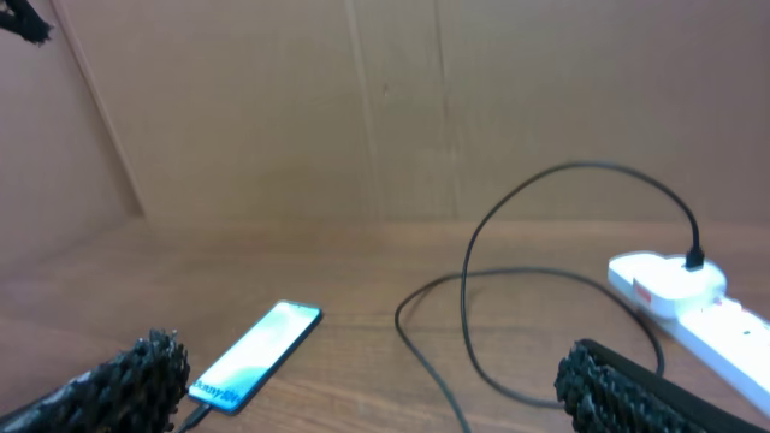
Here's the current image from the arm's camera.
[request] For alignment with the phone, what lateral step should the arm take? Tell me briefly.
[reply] From here, 152 mm left.
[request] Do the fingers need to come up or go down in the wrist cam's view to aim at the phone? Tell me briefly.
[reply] The answer is down.
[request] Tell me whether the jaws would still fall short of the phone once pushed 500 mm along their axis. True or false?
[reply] false
